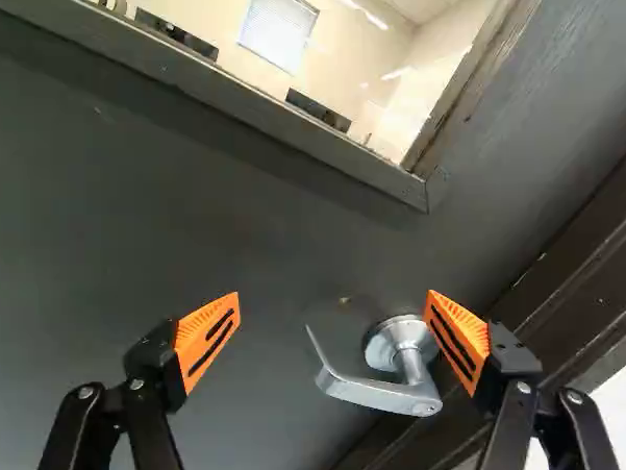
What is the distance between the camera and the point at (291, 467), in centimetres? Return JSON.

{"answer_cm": 38.3}

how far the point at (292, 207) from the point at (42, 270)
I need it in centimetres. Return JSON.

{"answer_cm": 21.7}

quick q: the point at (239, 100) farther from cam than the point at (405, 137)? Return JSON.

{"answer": false}

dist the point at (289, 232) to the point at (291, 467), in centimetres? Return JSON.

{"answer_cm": 40.7}

